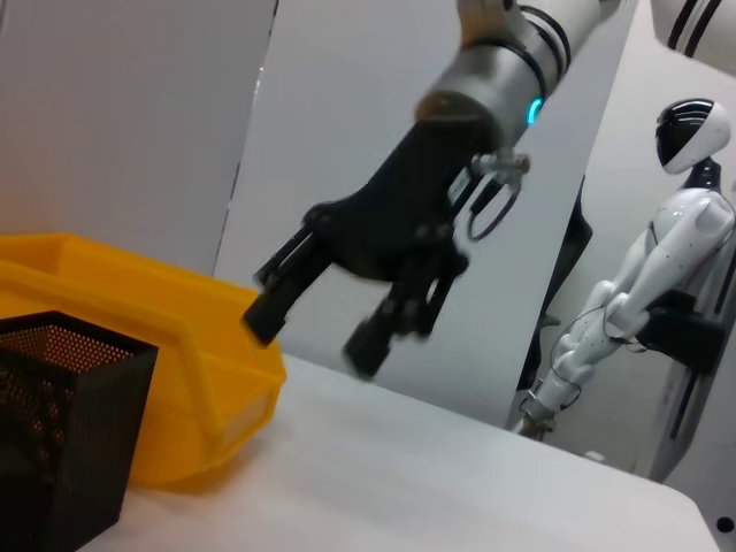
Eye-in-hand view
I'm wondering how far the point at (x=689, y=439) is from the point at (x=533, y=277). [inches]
57.3 inches

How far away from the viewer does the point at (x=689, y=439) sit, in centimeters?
201.0 centimeters

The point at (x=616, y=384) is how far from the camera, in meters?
2.634 meters

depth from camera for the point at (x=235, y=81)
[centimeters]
79.4 centimeters

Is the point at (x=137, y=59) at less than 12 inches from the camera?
no

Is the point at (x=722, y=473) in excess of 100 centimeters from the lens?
yes

